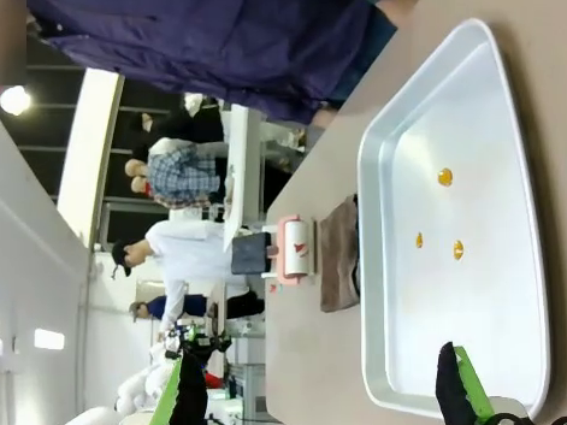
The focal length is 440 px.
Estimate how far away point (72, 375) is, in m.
4.63
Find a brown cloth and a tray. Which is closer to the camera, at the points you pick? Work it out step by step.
Brown cloth: at (341, 291), depth ≈ 66.3 cm
Tray: at (450, 119), depth ≈ 43.0 cm
Depths: 43.0 < 66.3
Closer: tray
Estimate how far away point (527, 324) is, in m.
0.30
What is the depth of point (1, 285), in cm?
289.8
